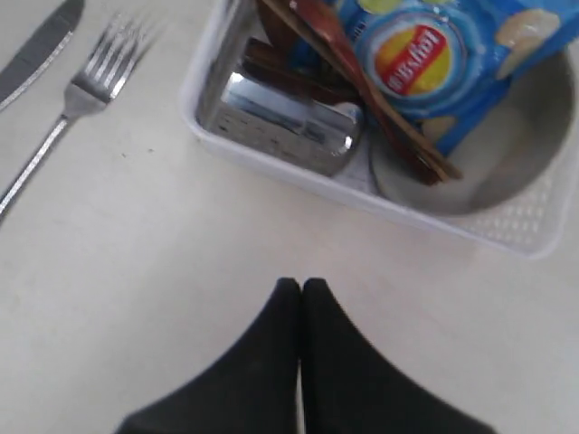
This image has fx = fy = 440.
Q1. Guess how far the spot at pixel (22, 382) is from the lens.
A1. Along the camera's viewing axis, the spot at pixel (22, 382) is 10.4 inches out.

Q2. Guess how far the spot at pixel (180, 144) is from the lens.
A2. Along the camera's viewing axis, the spot at pixel (180, 144) is 11.5 inches out.

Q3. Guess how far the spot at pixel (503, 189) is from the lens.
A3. Along the camera's viewing axis, the spot at pixel (503, 189) is 10.0 inches out.

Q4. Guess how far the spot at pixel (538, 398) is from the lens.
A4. Along the camera's viewing axis, the spot at pixel (538, 398) is 13.6 inches out.

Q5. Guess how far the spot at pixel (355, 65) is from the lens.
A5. Along the camera's viewing axis, the spot at pixel (355, 65) is 9.1 inches out.

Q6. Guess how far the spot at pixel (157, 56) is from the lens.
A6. Along the camera's viewing axis, the spot at pixel (157, 56) is 11.4 inches out.

